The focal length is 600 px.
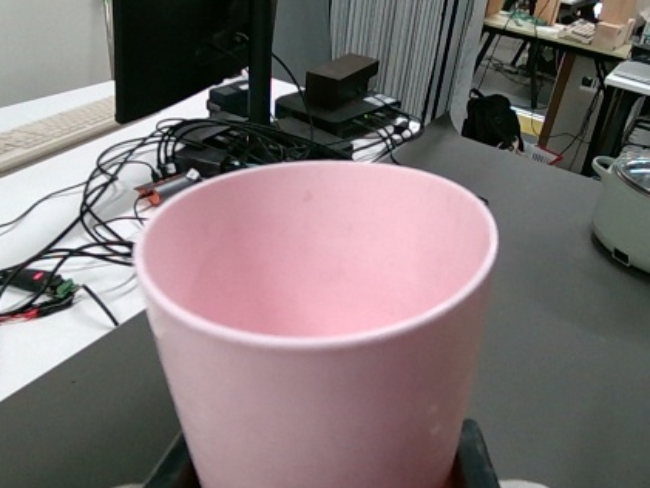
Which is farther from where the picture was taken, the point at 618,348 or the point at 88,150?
the point at 88,150

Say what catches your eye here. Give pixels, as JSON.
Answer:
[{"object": "pink cup", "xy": [320, 335]}]

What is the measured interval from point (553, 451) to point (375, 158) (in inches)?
28.30

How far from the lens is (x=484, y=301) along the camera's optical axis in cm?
10.2

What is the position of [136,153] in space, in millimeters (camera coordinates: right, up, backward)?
(-345, 167, -1134)

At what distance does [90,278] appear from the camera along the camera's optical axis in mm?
811

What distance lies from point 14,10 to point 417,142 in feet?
5.739

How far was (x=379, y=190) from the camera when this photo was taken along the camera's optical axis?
0.464 feet

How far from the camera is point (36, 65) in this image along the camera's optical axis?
2.408 metres

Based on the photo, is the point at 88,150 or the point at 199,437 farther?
the point at 88,150

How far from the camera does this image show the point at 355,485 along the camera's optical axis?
0.104 meters

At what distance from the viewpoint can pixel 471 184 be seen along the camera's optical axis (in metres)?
1.158

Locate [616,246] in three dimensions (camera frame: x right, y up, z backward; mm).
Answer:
(482, -4, -951)

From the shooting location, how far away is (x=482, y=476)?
12.4 centimetres

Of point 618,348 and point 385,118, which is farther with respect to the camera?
point 385,118

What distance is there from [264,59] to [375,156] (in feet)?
0.976

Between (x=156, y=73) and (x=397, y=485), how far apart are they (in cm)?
90.1

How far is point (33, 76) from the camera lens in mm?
2417
